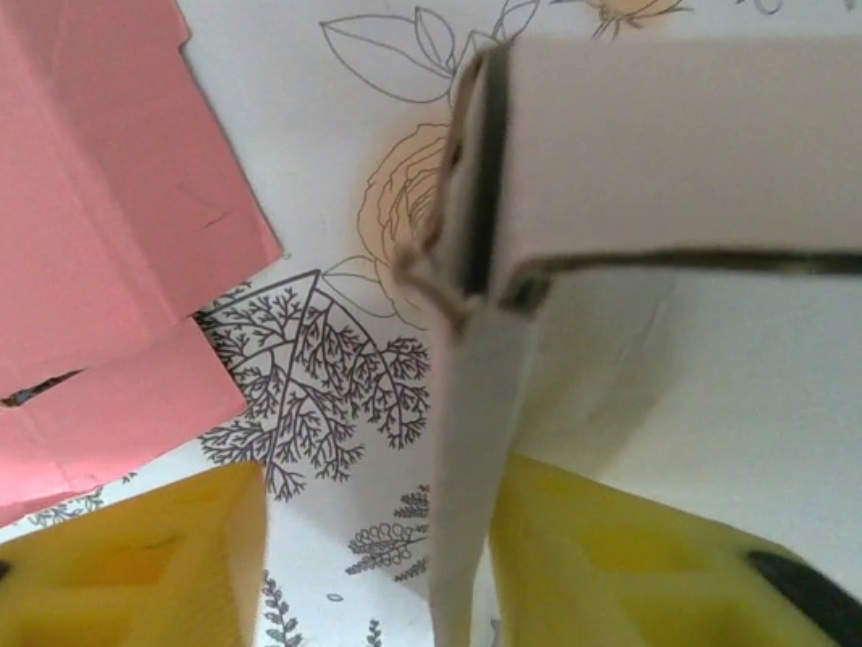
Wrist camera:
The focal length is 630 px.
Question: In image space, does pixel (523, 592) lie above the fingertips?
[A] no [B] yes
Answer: [A] no

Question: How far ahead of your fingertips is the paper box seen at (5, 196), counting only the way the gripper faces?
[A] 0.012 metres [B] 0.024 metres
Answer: [B] 0.024 metres

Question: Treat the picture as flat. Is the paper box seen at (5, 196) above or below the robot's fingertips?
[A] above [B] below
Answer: [A] above

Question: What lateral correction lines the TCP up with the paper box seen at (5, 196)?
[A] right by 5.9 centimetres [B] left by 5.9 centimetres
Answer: [B] left by 5.9 centimetres

